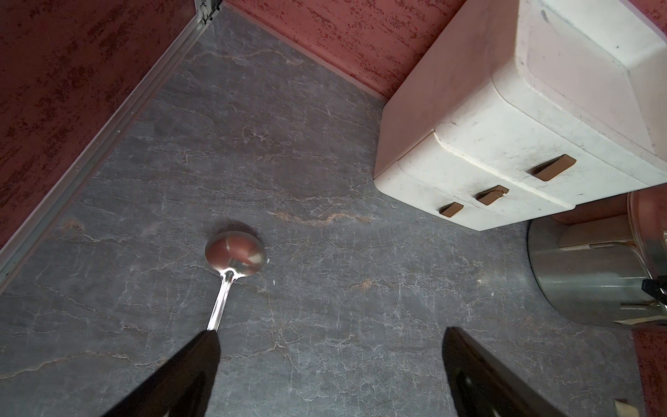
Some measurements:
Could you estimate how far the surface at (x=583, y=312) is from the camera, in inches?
18.5 in.
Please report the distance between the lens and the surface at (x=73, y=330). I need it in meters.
0.245 m.
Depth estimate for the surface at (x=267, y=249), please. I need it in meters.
0.334 m.
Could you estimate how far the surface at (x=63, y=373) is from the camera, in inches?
9.2 in.
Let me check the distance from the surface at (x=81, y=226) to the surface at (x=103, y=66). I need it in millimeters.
202 mm.
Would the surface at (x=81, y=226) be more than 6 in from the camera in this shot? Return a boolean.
True
